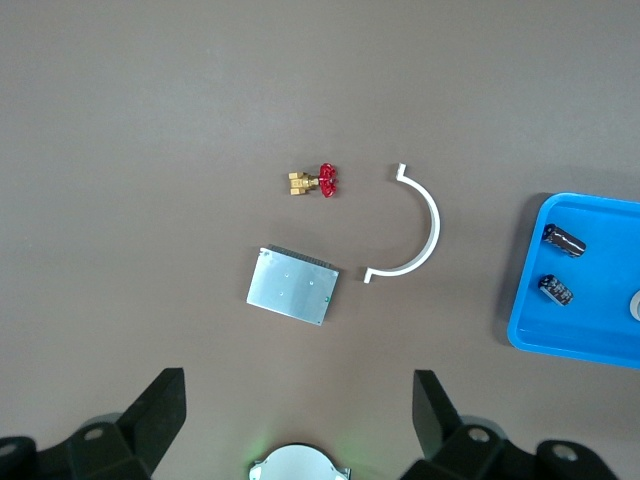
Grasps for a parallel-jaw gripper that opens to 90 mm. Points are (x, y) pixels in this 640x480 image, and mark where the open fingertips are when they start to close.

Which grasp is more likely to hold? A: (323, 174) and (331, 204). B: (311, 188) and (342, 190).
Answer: B

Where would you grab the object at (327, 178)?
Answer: [[313, 180], [341, 179]]

